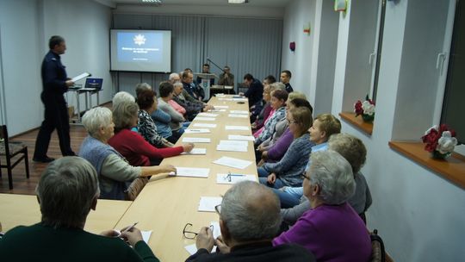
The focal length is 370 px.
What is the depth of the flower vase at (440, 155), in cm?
240.8
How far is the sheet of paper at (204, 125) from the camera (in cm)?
460.9
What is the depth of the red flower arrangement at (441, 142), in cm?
239.3
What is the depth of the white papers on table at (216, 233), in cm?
178.1
